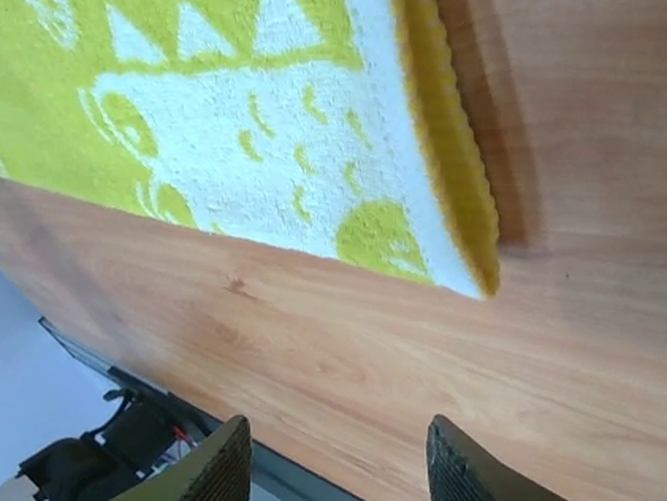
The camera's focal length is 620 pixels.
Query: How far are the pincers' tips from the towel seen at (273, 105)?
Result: Approximately 8.2 cm
